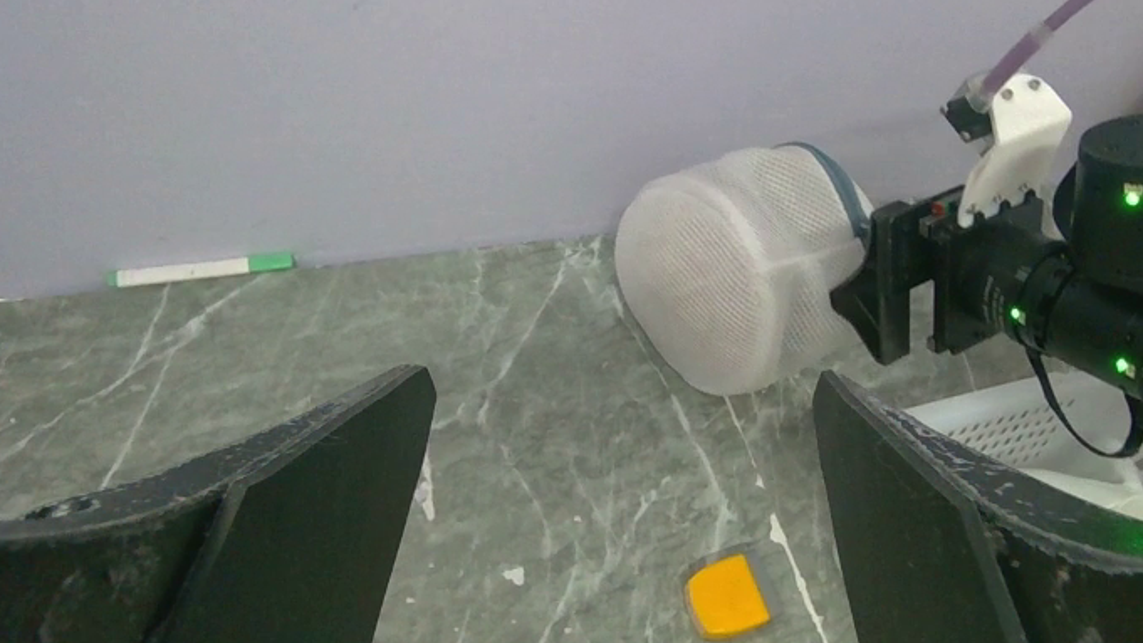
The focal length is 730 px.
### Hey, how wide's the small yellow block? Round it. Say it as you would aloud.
Four centimetres.

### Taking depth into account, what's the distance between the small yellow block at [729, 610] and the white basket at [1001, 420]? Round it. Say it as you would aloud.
Twenty-one centimetres.

